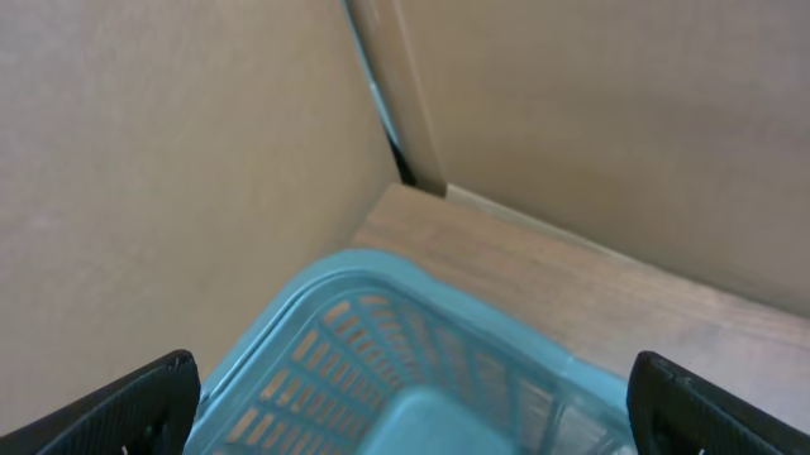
Input: Tell me how much farther the gripper must advance to line up with the basket at 379,354.
A: 52.2 cm
B: 35.7 cm
C: 76.4 cm
D: 24.4 cm
Output: D: 24.4 cm
Input: Please say whether the basket at 379,354 lies to the right of the robot's hand.
A: Yes
B: No
Output: B: No
